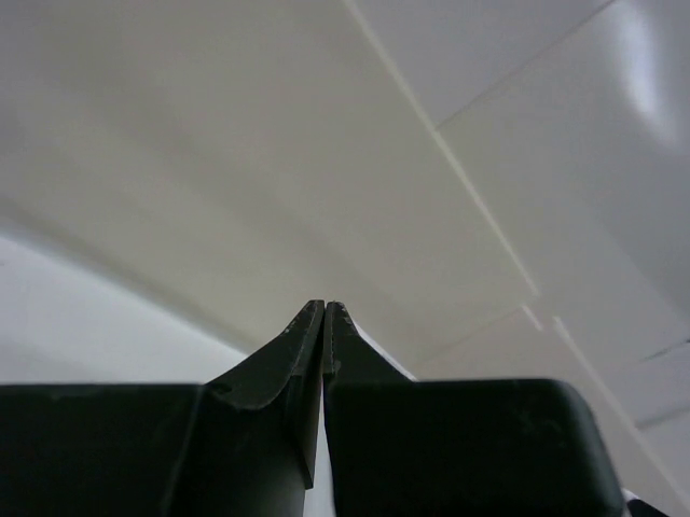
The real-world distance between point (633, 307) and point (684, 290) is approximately 120 mm.
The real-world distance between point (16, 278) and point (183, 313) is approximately 268 mm.
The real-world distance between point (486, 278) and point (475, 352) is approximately 225 mm.
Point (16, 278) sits 541 mm from the camera.
